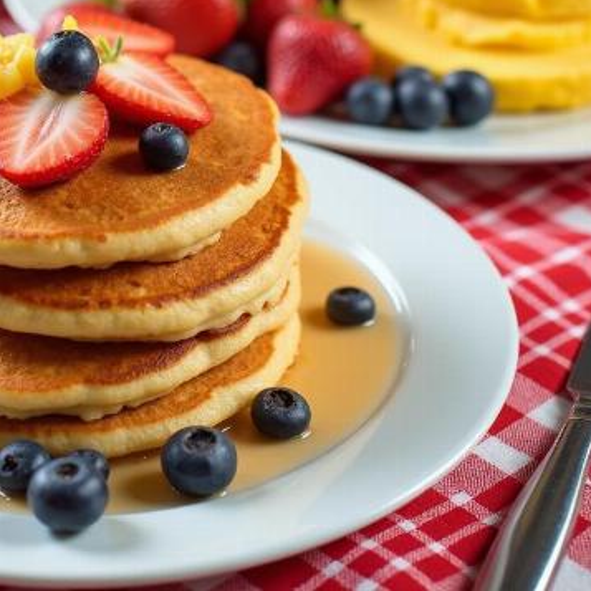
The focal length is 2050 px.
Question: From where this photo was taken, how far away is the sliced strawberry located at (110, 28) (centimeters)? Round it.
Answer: Roughly 65 cm.

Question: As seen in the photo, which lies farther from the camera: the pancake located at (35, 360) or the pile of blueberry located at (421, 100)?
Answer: The pile of blueberry.

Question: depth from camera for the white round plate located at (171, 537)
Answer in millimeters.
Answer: Roughly 527 mm.

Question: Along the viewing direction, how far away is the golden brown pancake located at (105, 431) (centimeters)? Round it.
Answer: Roughly 56 cm.

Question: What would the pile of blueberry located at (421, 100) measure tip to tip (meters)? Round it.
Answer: Roughly 0.05 m.

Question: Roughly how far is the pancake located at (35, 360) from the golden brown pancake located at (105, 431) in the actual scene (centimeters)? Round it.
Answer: Roughly 3 cm.

